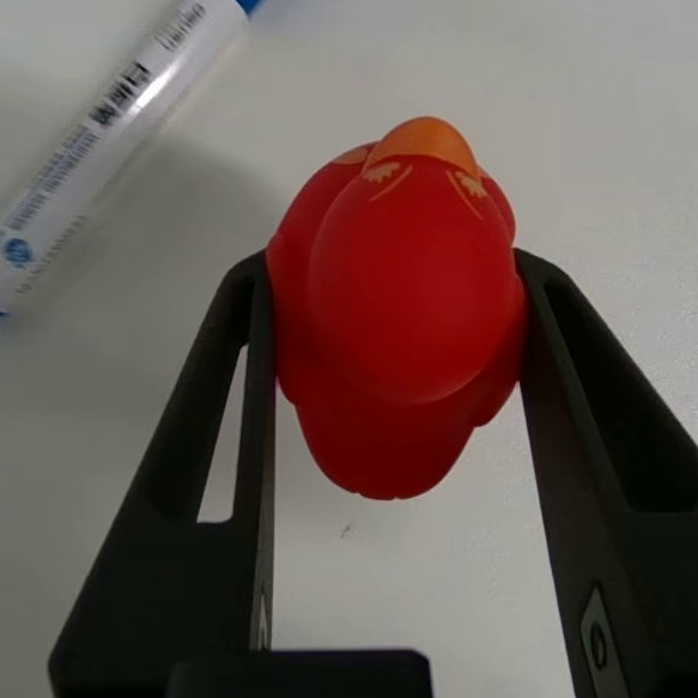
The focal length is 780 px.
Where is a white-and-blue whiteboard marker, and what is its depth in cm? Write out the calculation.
Pixel: (35, 228)
Edge pixels: (114, 79), (162, 118)
Size in the image = sqrt((162 - 114)^2 + (118 - 79)^2) = 62 px
Actual size ≈ 1.5 cm
Distance = focal length * actual size / size in the image = 780 * 1.5 / 62 = 18.9 cm
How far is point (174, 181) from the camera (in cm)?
20.7
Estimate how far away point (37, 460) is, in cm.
20.2
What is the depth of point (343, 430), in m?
0.108
